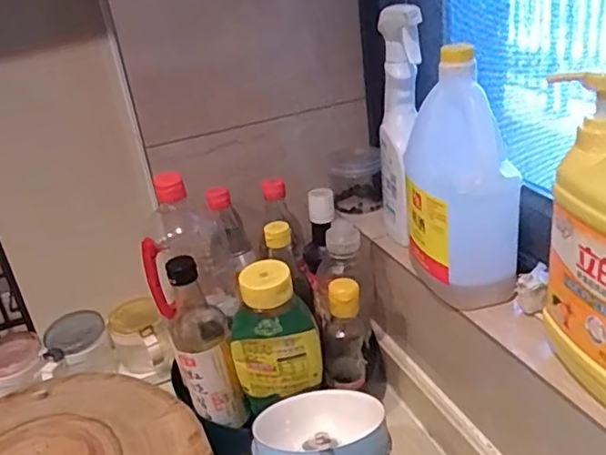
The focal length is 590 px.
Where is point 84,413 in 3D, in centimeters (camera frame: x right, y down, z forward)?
(-26.0, 22.1, 69.8)

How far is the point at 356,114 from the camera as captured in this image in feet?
2.670

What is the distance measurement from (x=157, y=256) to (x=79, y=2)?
0.989 feet

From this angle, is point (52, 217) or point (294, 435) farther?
point (52, 217)

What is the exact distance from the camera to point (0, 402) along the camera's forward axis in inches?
28.84

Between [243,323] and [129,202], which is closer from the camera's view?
[243,323]

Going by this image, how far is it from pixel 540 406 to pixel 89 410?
1.713 feet

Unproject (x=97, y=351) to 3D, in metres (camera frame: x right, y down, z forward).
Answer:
(-0.307, 0.186, 0.877)

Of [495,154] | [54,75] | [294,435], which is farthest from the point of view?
[54,75]

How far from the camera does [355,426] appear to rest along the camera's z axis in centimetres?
58.2

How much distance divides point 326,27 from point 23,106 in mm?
459

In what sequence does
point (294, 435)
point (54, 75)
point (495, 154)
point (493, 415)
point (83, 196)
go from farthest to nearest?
point (83, 196) → point (54, 75) → point (493, 415) → point (294, 435) → point (495, 154)

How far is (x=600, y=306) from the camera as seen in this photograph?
0.430 m

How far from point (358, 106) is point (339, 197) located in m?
0.138

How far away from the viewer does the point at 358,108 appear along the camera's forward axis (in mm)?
811

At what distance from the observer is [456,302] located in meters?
0.602

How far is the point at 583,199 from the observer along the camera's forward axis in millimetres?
429

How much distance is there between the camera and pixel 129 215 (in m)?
1.163

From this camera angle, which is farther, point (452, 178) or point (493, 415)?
point (493, 415)

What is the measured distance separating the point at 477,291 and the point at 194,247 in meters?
0.348

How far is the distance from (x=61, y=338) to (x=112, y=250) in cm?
42.4

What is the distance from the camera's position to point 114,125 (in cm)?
91.0

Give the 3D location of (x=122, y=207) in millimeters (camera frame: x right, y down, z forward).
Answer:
(-351, -40, 1140)
